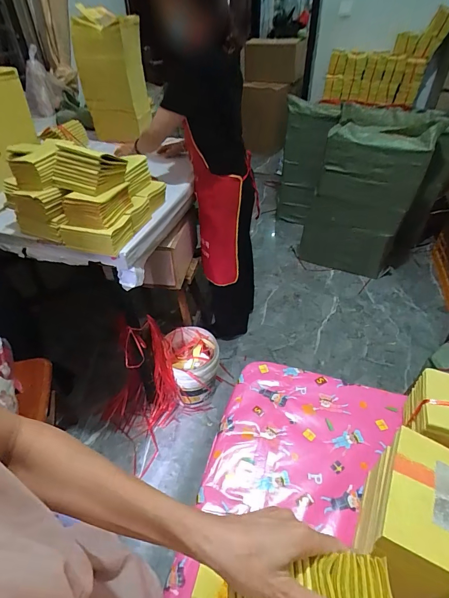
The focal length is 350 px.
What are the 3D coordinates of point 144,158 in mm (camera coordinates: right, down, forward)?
(-250, -437, 1092)

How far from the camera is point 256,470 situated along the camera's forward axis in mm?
618

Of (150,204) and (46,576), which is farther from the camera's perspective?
(150,204)

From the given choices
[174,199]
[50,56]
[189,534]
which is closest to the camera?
[189,534]

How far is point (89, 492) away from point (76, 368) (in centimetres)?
141.6

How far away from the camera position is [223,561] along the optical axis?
276mm

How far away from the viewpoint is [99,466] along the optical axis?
12.92 inches

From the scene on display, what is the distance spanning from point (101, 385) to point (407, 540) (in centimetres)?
143.6

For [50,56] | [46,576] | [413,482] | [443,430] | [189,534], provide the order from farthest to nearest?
1. [50,56]
2. [443,430]
3. [413,482]
4. [189,534]
5. [46,576]

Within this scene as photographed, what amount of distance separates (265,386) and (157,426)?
2.931 feet

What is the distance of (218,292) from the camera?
6.103 ft

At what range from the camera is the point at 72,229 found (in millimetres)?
980

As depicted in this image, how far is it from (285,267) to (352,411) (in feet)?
5.184

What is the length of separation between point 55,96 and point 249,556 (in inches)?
90.57

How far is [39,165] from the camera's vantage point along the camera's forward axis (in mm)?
981

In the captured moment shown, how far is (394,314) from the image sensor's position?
1.847 metres

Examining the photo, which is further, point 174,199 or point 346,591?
point 174,199

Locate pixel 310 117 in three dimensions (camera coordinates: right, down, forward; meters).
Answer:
(0.521, -1.097, 2.122)

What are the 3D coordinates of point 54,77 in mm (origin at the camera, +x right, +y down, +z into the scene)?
(-948, -1240, 1958)

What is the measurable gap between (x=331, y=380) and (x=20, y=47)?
96.15 inches

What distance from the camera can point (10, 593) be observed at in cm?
18.6

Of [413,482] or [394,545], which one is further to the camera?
[413,482]

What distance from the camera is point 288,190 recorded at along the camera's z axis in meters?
2.344
